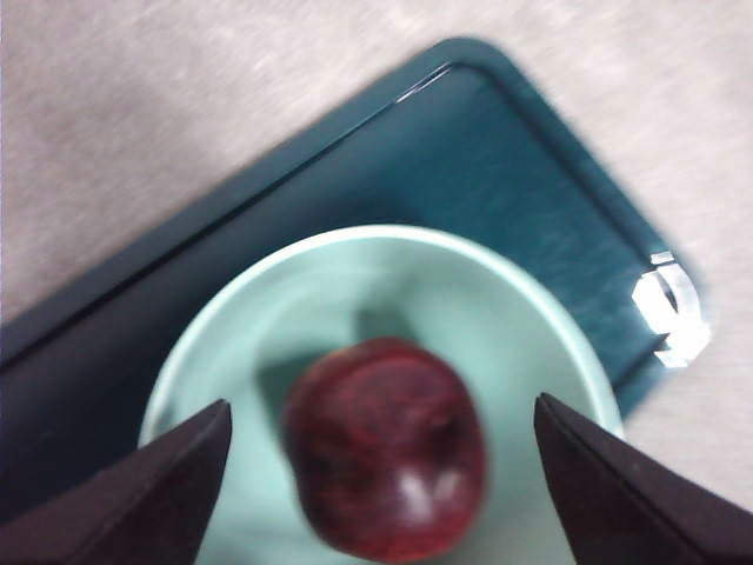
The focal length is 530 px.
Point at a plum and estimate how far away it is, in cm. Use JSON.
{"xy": [382, 436], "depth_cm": 14.3}
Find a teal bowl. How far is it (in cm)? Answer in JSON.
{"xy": [351, 285], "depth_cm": 17.5}
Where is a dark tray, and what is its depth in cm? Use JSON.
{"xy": [451, 146], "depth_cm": 21.8}
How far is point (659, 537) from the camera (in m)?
0.076
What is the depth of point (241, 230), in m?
0.193
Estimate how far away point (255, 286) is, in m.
0.139
